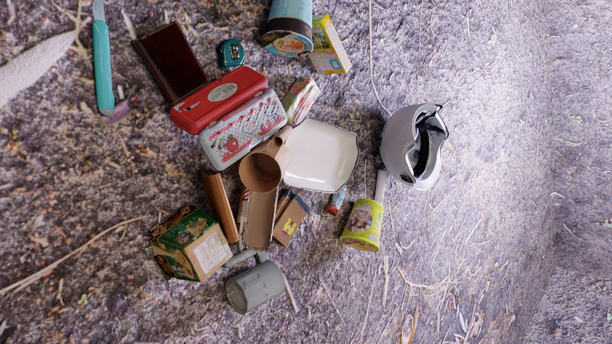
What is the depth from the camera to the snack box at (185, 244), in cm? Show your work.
Edges: (158, 267), (220, 226)
True size parallel to the image plane: about 13.5 cm
Size in the image = sqrt((220 - 158)^2 + (267 - 226)^2) = 74 px
Focal length: about 440 px
Distance from the camera = focal length * true size / size in the image = 440 * 13.5 / 74 = 80.3 cm
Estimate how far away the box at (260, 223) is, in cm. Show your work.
Edges: (248, 188), (240, 250)
True size parallel to the image plane: about 13.1 cm
Size in the image = sqrt((248 - 240)^2 + (250 - 188)^2) = 63 px
Distance from the camera = focal length * true size / size in the image = 440 * 13.1 / 63 = 91.5 cm
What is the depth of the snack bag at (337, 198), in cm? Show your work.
Edges: (345, 184), (333, 215)
True size parallel to the image plane: about 8.7 cm
Size in the image = sqrt((345 - 333)^2 + (215 - 184)^2) = 33 px
Distance from the camera = focal length * true size / size in the image = 440 * 8.7 / 33 = 116.0 cm
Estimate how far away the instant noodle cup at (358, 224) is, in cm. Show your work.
Edges: (361, 198), (361, 250)
True size parallel to the image plane: about 14.2 cm
Size in the image = 250 - 198 = 52 px
Distance from the camera = focal length * true size / size in the image = 440 * 14.2 / 52 = 120.2 cm
